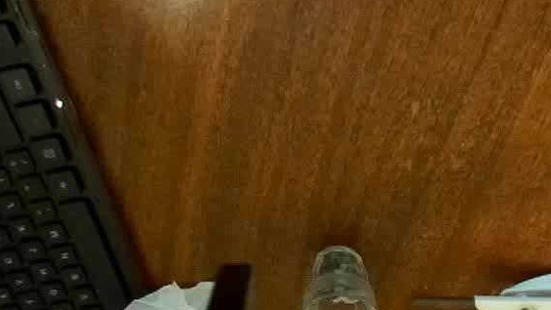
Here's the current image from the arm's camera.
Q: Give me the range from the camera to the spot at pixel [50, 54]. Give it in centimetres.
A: ~44.0 centimeters
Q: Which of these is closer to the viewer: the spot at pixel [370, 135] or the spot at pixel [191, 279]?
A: The spot at pixel [370, 135]
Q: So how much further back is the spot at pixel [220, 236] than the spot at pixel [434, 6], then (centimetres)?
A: ~9.3 centimeters
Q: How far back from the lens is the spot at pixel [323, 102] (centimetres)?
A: ~44.8 centimeters
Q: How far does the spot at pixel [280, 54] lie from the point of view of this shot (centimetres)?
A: ~43.5 centimeters
